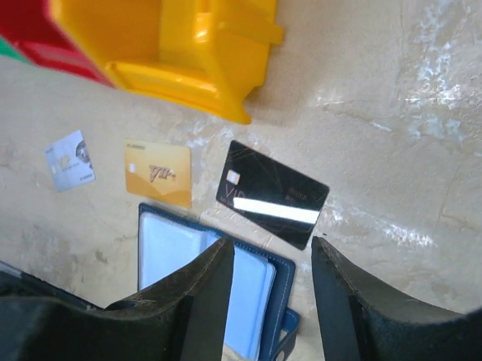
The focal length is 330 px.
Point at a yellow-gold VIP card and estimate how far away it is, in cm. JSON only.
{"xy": [158, 167], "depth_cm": 29.5}
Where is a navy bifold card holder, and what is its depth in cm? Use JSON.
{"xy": [171, 239], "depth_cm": 28.4}
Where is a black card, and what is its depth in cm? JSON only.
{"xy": [262, 189], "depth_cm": 24.7}
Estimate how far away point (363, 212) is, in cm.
21.3
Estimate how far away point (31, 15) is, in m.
0.280
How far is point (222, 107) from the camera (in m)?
0.198
